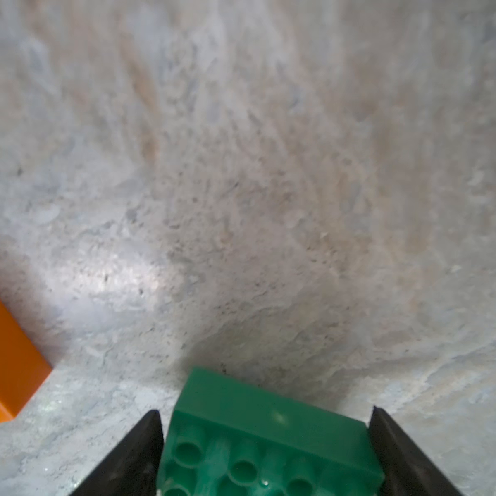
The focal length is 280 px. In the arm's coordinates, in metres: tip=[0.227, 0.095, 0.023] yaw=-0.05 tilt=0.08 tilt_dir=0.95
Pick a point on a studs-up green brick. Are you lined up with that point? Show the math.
Studs-up green brick: at (249, 443)
Going straight down, the gripper lands at: (262, 421)
Offset right in the picture ≈ -0.004 m
Offset up in the picture ≈ 0.009 m (measured parallel to the ground, though from here the point appears below the landing spot)
Picture right, in the arm's axes = (cos(yaw), sin(yaw)) = (cos(-0.05), sin(-0.05)) = (0.999, -0.050)
Picture up, in the arm's axes = (-sin(yaw), cos(yaw)) = (0.050, 0.999)
Move = offset right × picture right + offset up × picture up = -0.004 × (0.999, -0.050) + 0.009 × (0.050, 0.999) = (-0.004, 0.009) m
Target = tip + move = (0.227, 0.095) + (-0.004, 0.009) = (0.223, 0.104) m
Length of the move = √((-0.004)² + 0.009²) = 0.010 m
Lined up (within 0.02 m)? 0.010 < 0.02, so yes
